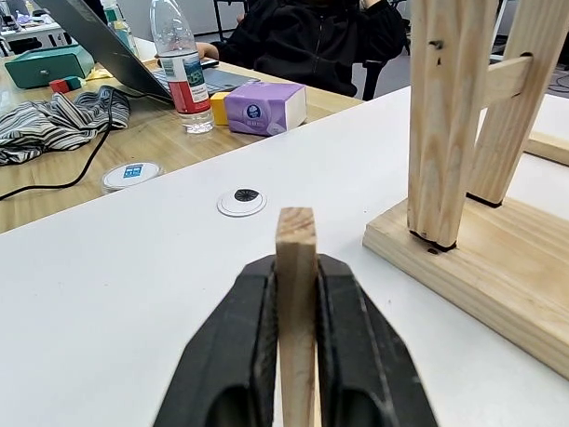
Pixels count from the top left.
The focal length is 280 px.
| the short wooden crossbar near (296, 260) vs the point at (499, 399) closest | The short wooden crossbar near (296, 260). |
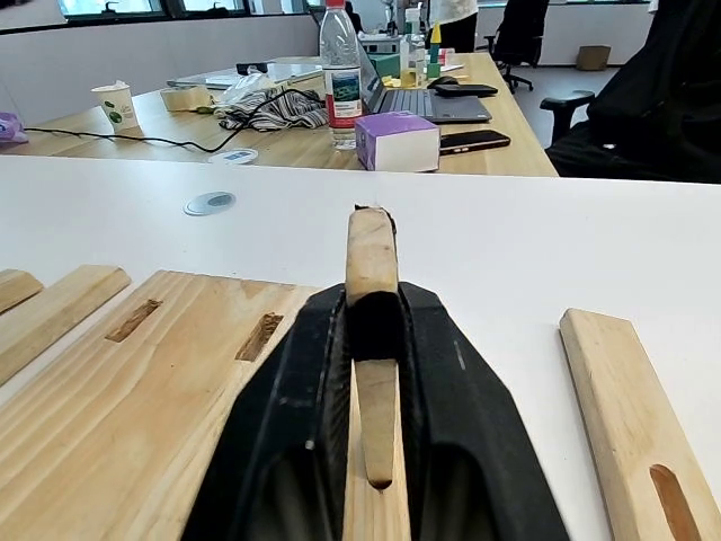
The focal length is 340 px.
| the crossbar near (372, 254) vs the point at (196, 268) closest | The crossbar near (372, 254). |
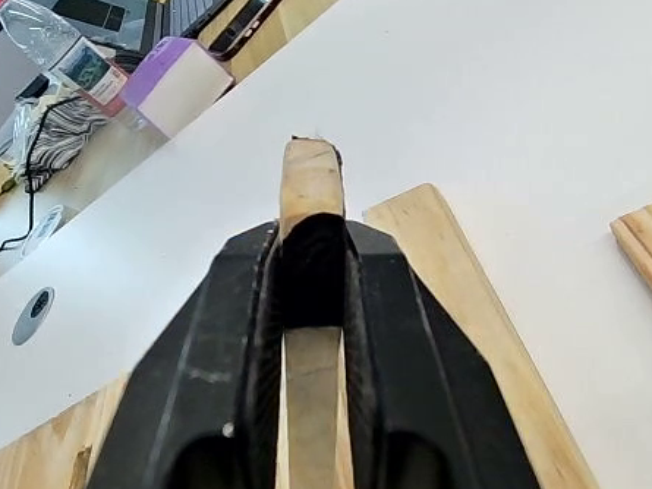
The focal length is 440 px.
| the point at (314, 394) vs the legs near (472, 293) closest | The point at (314, 394). |
